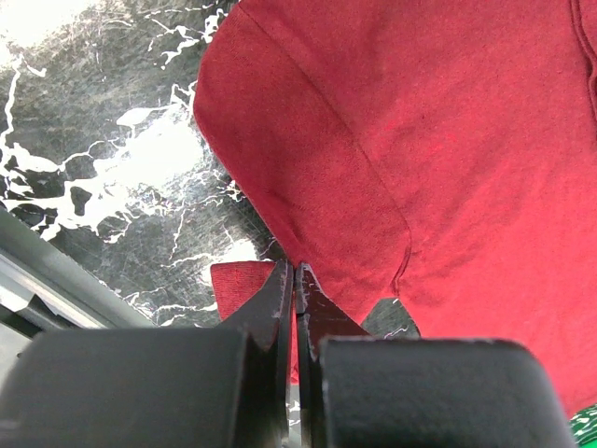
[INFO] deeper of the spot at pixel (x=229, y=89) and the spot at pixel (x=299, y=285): The spot at pixel (x=229, y=89).
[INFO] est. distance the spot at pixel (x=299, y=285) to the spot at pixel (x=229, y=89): 0.104 m.
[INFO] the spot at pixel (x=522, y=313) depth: 0.313 m.
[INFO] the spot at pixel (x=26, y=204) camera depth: 0.182 m.
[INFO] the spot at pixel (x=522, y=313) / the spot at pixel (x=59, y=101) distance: 0.362 m.
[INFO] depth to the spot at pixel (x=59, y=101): 0.160 m.
